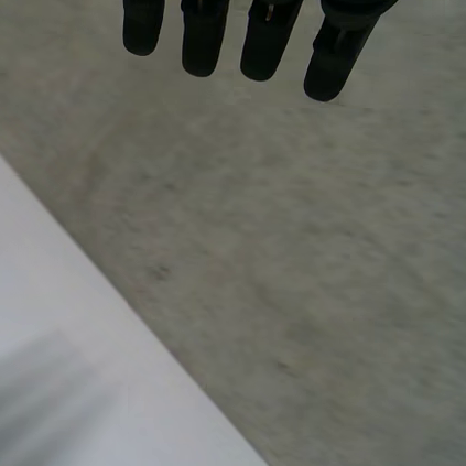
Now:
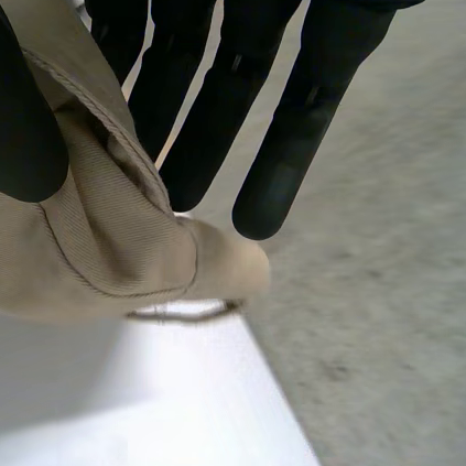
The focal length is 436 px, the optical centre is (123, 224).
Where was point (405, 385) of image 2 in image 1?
[208, 266]
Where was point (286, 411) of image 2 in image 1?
[132, 315]
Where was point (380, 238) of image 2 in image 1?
[167, 156]
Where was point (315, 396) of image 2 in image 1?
[151, 296]
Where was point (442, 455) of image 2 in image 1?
[239, 308]
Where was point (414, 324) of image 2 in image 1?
[204, 217]
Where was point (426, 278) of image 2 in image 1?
[204, 179]
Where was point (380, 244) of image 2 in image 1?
[168, 161]
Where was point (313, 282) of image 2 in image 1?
[128, 206]
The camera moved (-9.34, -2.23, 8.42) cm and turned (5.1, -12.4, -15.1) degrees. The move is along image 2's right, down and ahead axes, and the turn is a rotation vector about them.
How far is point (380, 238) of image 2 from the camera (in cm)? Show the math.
Match in image 1: (167, 156)
Lens distortion: small
Corrected for the turn = (167, 156) rotated by (-5.1, 12.4, 15.1) degrees = (276, 220)
Shift in x = 276 − 380 = -104 px
Pixels from centre = 276 − 123 = 153 px
Depth = (focal length × move right − pixels from centre × move ahead) ÷ shift = (436 × (-9.34) − 153 × 8.42) ÷ (-104) = (-4072.24 − 1288.26) ÷ (-104) = -5360.5 ÷ (-104) = 51.5 cm
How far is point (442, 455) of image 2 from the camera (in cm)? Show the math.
Match in image 1: (239, 308)
Lens distortion: small
Corrected for the turn = (239, 308) rotated by (-5.1, 12.4, 15.1) degrees = (316, 401)
Shift in x = 316 − 442 = -126 px
Pixels from centre = 316 − 123 = 193 px
Depth = (focal length × move right − pixels from centre × move ahead) ÷ shift = (436 × (-9.34) − 193 × 8.42) ÷ (-126) = (-4072.24 − 1625.06) ÷ (-126) = -5697.3 ÷ (-126) = 45.2 cm
